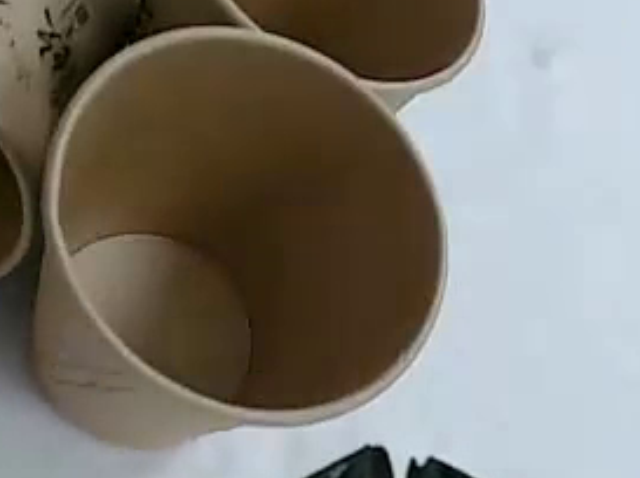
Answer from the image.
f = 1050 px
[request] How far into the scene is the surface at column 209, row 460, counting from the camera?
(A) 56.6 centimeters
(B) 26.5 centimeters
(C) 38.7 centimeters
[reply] (B) 26.5 centimeters
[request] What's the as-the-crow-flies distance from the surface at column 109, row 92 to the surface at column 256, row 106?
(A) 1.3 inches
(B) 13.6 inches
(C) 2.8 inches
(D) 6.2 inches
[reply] (A) 1.3 inches
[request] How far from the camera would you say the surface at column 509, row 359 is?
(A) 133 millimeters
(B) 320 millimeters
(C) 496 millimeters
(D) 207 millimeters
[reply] (B) 320 millimeters
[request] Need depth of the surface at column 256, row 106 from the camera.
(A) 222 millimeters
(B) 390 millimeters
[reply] (A) 222 millimeters
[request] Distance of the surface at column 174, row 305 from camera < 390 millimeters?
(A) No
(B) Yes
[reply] (B) Yes
